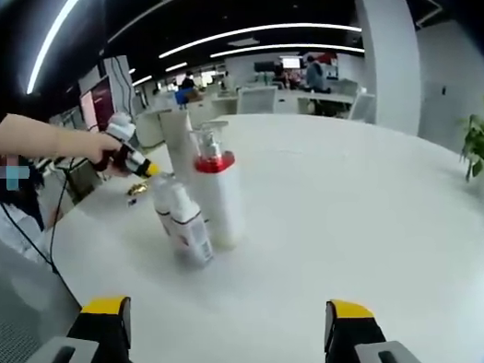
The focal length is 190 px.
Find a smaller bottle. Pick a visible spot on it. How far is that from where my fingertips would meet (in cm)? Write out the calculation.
Where the fingertips would meet: pixel (236, 289), depth ≈ 12.8 cm
Smaller bottle: pixel (194, 249), depth ≈ 22.9 cm
Forward = object depth − fingertip depth = 22.9 − 12.8 = 10.1 cm
Right of the fingertips ≈ -4.2 cm
Down from the fingertips ≈ -0.9 cm
Total distance = √(forward² + right² + down²) = √(10.1² + (-4.2)² + (-0.9)²) = 11.0 cm
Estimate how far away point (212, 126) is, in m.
0.186
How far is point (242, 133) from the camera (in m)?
0.724
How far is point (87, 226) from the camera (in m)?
0.395
